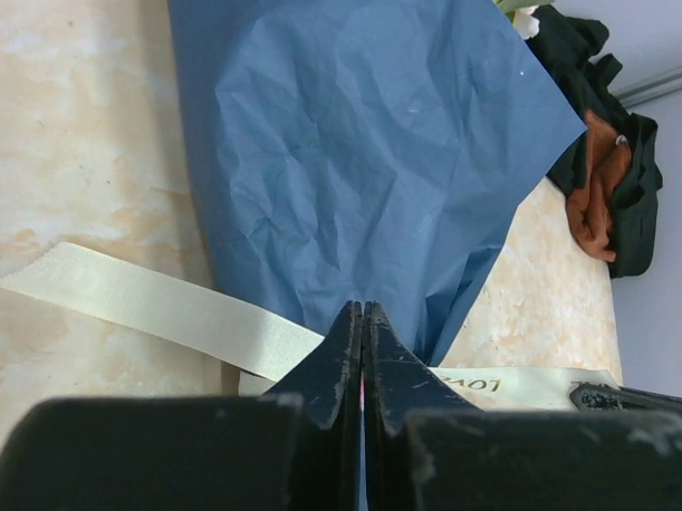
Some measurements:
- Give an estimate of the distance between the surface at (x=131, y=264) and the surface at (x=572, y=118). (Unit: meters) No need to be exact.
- 0.24 m
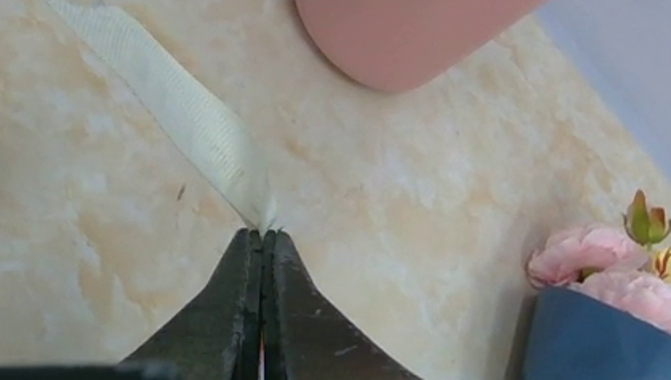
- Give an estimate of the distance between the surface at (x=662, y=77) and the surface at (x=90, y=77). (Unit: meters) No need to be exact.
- 0.50 m
